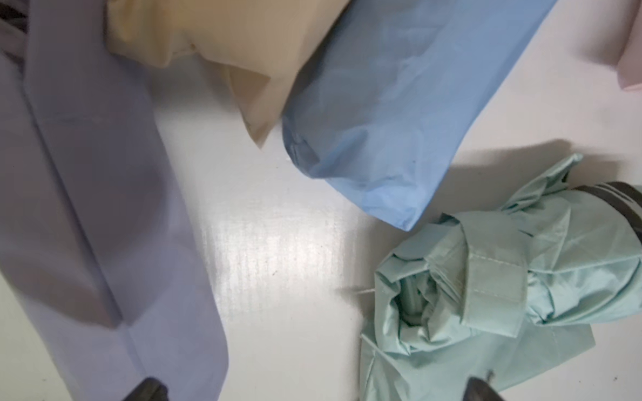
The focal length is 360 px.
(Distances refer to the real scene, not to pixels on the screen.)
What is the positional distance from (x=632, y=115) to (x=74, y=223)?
0.956ft

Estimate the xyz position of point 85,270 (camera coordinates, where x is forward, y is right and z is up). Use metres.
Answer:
(0.101, -0.067, -0.019)

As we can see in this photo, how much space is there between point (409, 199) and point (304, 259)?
66 mm

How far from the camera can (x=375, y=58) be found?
12.6cm

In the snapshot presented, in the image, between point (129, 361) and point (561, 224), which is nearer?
point (129, 361)

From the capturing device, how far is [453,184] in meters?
0.202

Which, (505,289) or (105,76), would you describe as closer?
(105,76)

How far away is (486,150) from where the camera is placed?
0.201 m

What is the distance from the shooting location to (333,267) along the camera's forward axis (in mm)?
197

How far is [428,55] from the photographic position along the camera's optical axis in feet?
0.414

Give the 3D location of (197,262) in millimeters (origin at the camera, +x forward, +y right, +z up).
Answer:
(142, -49, -23)

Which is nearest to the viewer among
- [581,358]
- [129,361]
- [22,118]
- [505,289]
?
[22,118]

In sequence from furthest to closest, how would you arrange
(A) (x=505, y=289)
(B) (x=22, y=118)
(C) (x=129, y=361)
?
1. (A) (x=505, y=289)
2. (C) (x=129, y=361)
3. (B) (x=22, y=118)

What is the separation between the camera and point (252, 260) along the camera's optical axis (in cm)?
18.1

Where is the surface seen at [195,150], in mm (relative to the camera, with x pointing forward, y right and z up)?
(156, -55, 20)

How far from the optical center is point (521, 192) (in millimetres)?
192

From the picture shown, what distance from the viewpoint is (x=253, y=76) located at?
119 mm

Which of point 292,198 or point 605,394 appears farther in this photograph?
point 605,394

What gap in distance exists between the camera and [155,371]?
0.396ft

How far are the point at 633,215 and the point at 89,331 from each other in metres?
0.245

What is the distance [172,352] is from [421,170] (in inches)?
4.40

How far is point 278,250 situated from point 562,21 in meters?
0.185

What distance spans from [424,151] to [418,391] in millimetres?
130
